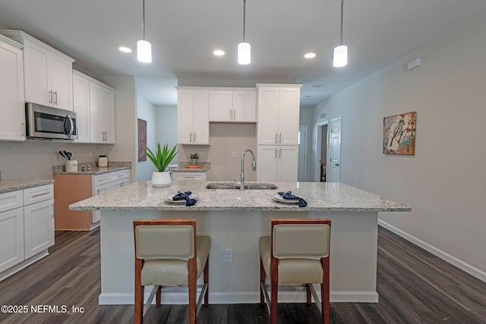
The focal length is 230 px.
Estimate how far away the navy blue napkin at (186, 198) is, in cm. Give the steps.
Edges: (173, 195), (195, 204)
Physical span ≈ 17.7 cm
Apparent span = √((195 - 173)² + (204 - 195)²) = 24 px
Distance = focal length × physical span / apparent span = 230 × 17.7 / 24 = 169.6 cm
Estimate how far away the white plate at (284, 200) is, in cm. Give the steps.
Edges: (272, 196), (296, 203)
Physical span ≈ 19.1 cm
Apparent span = √((296 - 272)² + (203 - 196)²) = 25 px
Distance = focal length × physical span / apparent span = 230 × 19.1 / 25 = 175.7 cm
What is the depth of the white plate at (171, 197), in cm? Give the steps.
Edges: (165, 199), (196, 197)
Physical span ≈ 23.6 cm
Apparent span = √((196 - 165)² + (199 - 197)²) = 31 px
Distance = focal length × physical span / apparent span = 230 × 23.6 / 31 = 175.1 cm
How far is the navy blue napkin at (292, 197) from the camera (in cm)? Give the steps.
Edges: (278, 192), (306, 206)
Physical span ≈ 24.1 cm
Apparent span = √((306 - 278)² + (206 - 192)²) = 31 px
Distance = focal length × physical span / apparent span = 230 × 24.1 / 31 = 178.8 cm
